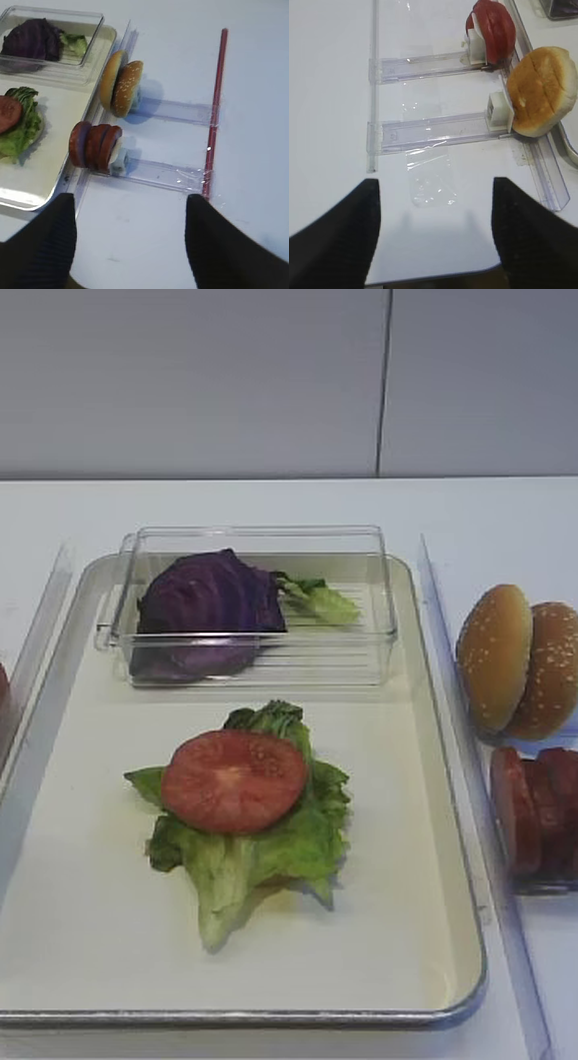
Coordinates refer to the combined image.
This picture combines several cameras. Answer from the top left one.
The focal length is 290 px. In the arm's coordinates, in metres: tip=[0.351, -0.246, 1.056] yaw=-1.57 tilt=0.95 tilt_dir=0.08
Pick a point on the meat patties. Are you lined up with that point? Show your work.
Meat patties: at (95, 145)
Going straight down, the gripper lands at: (154, 285)
Offset right in the image ≈ -0.065 m
Offset up in the image ≈ 0.149 m
Image right, in the arm's axes = (cos(yaw), sin(yaw)) = (cos(-1.57), sin(-1.57)) = (0.001, -1.000)
Image up, in the arm's axes = (-sin(yaw), cos(yaw)) = (1.000, 0.001)
Move = offset right · image right + offset up · image up = -0.065 · (0.001, -1.000) + 0.149 · (1.000, 0.001) = (0.149, 0.065) m
Target = tip + move = (0.351, -0.246) + (0.149, 0.065) = (0.500, -0.181) m
Distance to move = √(0.149² + 0.065²) = 0.163 m
Lined up (within 0.02 m)? 0.163 ≥ 0.02, so no
